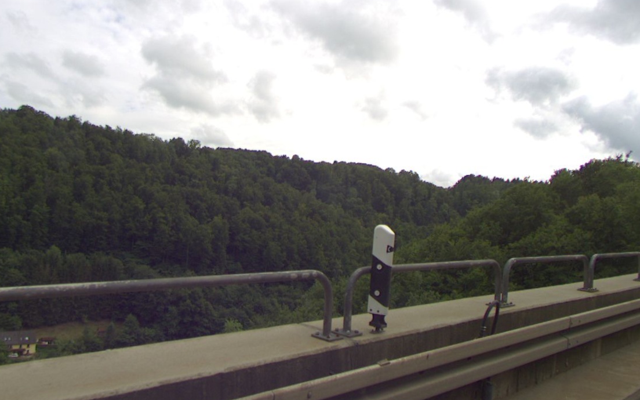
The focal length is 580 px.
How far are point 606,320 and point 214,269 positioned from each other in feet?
17.3

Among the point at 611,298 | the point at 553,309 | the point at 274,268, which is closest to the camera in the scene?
the point at 274,268

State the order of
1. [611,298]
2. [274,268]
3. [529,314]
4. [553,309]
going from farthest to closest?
[611,298] > [553,309] > [529,314] > [274,268]

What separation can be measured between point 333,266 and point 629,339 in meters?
5.84

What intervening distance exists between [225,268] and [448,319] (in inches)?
3287

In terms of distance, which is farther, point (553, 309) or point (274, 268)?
point (553, 309)

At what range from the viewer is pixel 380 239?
12.4 feet

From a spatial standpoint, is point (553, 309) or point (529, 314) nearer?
point (529, 314)

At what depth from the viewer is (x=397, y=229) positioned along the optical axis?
12.5 ft

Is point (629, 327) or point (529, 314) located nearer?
point (529, 314)

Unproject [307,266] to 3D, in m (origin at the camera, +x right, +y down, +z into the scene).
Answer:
(-0.08, 0.36, 3.28)

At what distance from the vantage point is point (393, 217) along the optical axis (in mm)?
3760

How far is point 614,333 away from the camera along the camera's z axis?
7287 millimetres

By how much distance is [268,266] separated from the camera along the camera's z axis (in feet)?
9.80

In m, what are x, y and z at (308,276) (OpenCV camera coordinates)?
(-0.08, 0.44, 3.41)

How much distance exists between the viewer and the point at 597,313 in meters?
6.24

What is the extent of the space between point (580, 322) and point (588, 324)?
0.47m

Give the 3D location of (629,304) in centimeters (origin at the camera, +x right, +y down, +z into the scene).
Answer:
(341, 114, 706)

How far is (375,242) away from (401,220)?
0.71ft

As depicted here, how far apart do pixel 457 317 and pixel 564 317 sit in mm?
81042

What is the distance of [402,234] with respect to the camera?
383 cm

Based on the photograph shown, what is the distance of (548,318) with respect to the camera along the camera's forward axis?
5641 mm

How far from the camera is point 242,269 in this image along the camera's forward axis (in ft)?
9.60
